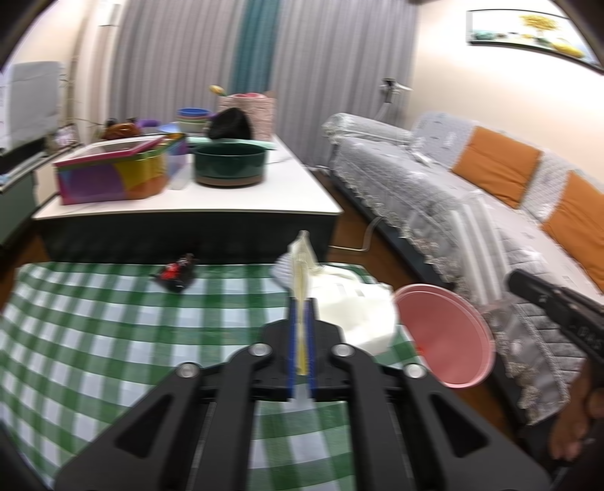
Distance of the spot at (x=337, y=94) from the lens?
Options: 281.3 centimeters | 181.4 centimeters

181.4 centimeters

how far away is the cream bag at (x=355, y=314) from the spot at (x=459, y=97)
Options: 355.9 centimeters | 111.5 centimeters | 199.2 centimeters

199.2 centimeters

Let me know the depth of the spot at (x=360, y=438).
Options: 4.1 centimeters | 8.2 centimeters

4.1 centimeters

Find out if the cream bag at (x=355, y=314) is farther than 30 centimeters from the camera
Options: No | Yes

No

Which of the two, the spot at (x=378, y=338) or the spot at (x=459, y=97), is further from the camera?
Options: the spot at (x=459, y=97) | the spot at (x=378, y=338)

the spot at (x=459, y=97)

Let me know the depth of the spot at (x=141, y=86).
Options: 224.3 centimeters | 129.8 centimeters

129.8 centimeters

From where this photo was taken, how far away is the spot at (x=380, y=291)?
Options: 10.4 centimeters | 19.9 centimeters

19.9 centimeters

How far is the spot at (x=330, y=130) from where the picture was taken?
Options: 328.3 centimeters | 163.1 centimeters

163.1 centimeters

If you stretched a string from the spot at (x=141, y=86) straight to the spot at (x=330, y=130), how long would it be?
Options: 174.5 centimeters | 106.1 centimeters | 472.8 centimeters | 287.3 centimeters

174.5 centimeters

